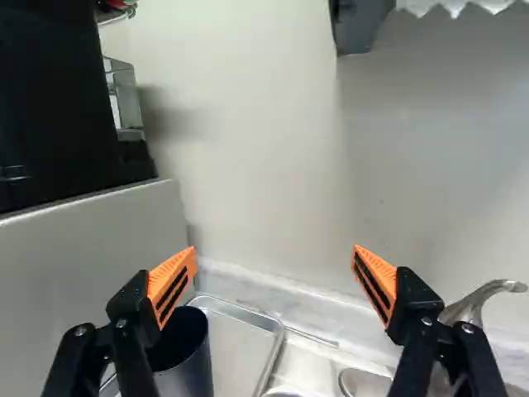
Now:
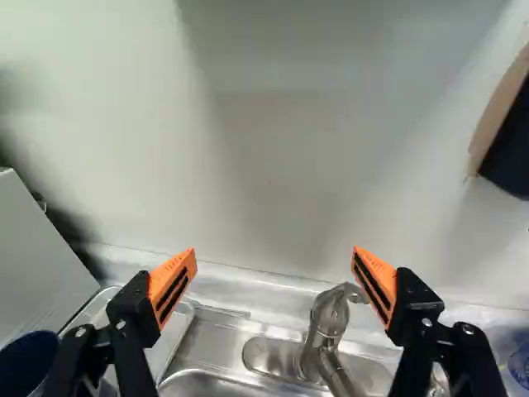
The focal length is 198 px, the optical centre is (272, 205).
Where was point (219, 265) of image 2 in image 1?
[310, 285]
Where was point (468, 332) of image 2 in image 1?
on the gripper
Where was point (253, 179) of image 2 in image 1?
[367, 199]
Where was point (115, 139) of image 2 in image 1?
[255, 165]
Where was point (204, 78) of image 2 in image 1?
[345, 121]
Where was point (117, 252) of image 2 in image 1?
[214, 263]
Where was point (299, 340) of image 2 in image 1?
hidden
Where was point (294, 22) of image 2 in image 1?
[425, 86]
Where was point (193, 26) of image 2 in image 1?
[346, 90]
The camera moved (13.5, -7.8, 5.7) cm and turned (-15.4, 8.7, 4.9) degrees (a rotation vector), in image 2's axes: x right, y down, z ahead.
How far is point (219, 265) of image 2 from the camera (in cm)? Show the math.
In image 1: (310, 285)
Lens distortion: small
With the camera's turn undone = (310, 285) rotated by (15.4, -8.7, -4.9) degrees = (282, 225)
Parallax in x = 282 − 219 = 63 px
Pixels from centre = 282 − 272 = 10 px
Depth = (focal length × move right − pixels from centre × move ahead) / parallax = (198 × 13.5 − 10 × 5.7) / 63 = (2673 − 57) / 63 = 2616 / 63 = 41.5 cm
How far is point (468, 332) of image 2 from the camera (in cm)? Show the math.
In image 1: it moves with the camera, so can't triangulate
Depth by eye ≈ 9.6 cm
